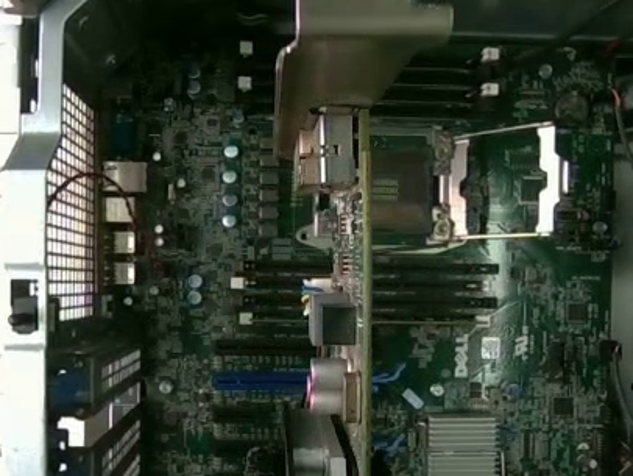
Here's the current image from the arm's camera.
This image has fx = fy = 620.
Estimate how far from the lens the point at (295, 259) is. Roughly is fine.
37 centimeters
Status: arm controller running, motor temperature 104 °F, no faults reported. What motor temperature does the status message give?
The status message gives a motor temperature of 104 °F.
depth from camera for the finned silver heatsink at (468, 450)
Roughly is fine.
37 centimeters
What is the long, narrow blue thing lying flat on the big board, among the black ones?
An expansion card slot.
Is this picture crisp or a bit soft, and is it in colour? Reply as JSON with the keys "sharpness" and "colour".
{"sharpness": "a bit soft", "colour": true}
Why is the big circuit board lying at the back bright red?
It's green, not red.
